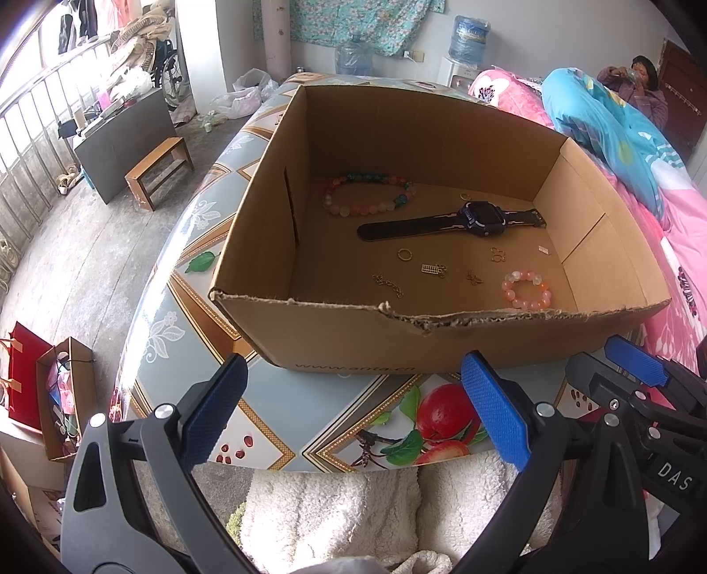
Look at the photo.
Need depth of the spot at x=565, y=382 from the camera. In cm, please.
That's 18.1 centimetres.
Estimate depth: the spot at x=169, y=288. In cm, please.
Approximately 20.9 centimetres.
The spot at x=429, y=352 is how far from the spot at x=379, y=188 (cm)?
Approximately 20.9 centimetres.
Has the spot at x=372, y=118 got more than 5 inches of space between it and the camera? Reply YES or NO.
YES
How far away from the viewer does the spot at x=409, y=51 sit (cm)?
147.6 centimetres, roughly.
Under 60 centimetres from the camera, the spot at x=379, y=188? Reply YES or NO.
YES
